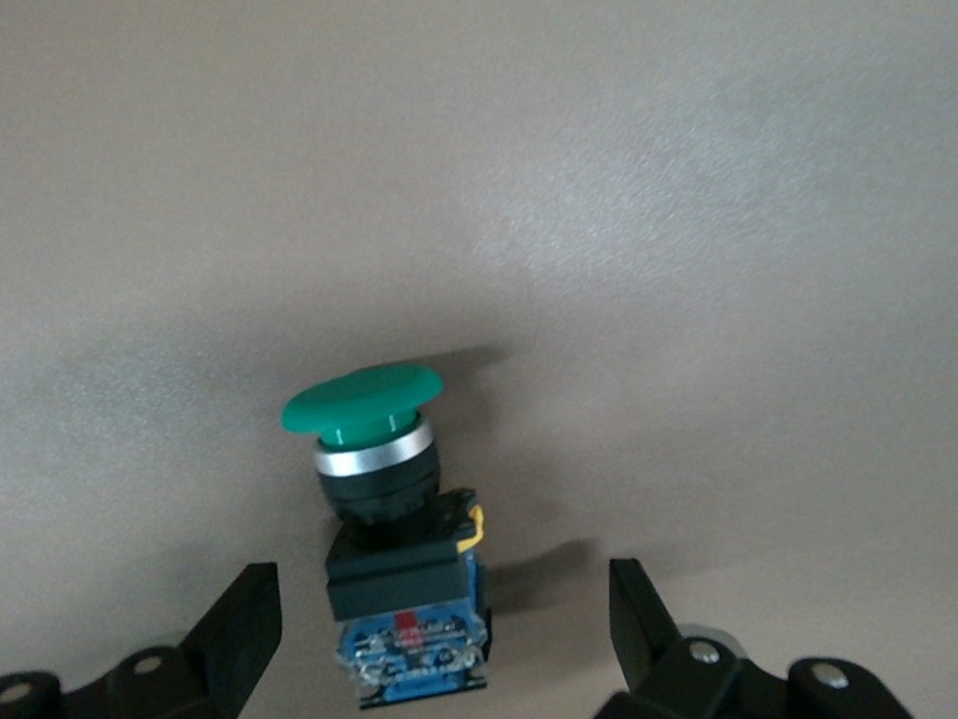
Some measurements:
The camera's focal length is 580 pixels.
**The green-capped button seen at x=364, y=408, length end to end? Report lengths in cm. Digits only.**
3.9

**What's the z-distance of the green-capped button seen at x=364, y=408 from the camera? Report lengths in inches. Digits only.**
5.3

